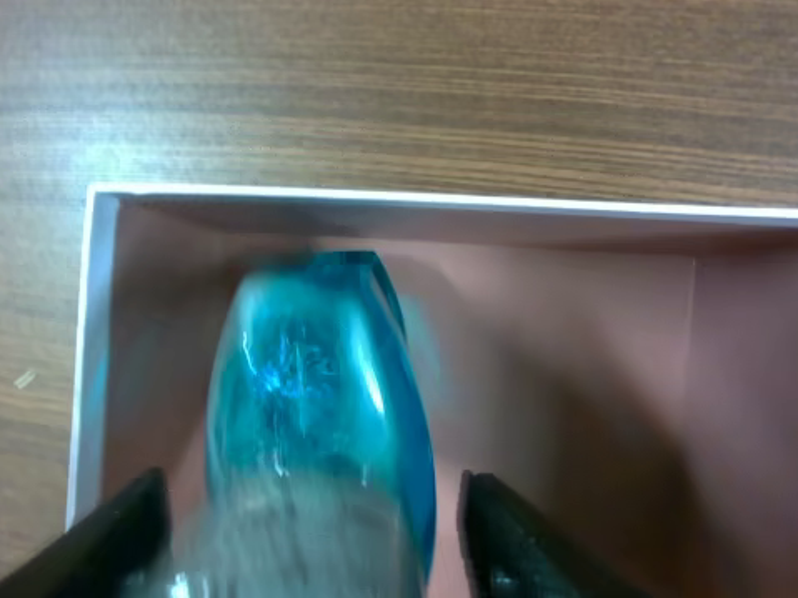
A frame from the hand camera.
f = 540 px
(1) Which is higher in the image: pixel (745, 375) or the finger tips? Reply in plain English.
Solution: In the image, pixel (745, 375) appears higher than the finger tips.
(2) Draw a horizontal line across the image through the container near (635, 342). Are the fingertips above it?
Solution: No.
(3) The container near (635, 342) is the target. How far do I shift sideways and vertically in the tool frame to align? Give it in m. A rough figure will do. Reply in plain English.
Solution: The in-plane displacement from the gripper axis to the container near (635, 342) amounts to 0.12 meters right and 0.03 meters down.
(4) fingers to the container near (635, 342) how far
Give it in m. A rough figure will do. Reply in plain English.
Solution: Right now, the container near (635, 342) is 0.16 meters from the gripper tips.
